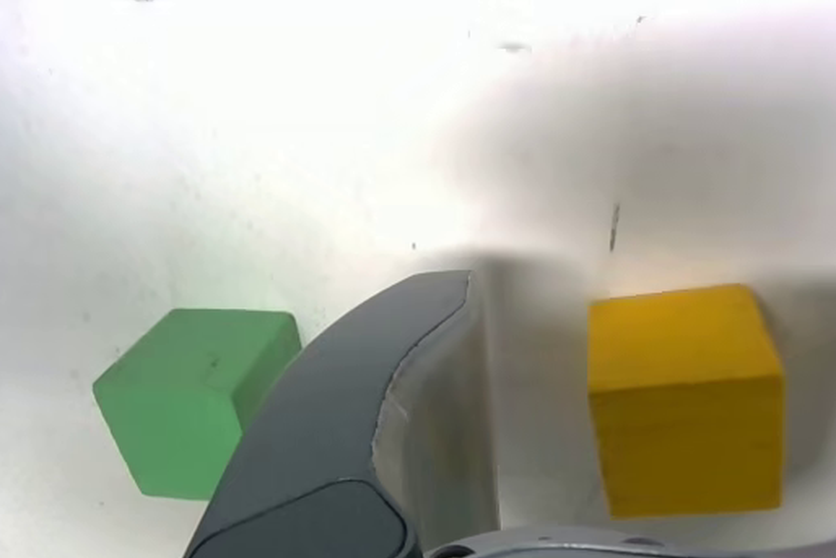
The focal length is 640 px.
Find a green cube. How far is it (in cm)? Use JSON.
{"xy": [181, 396], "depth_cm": 15.6}
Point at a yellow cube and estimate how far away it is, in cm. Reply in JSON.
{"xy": [683, 363], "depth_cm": 14.1}
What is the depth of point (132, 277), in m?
0.19
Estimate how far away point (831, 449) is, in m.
0.18
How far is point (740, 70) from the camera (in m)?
0.14
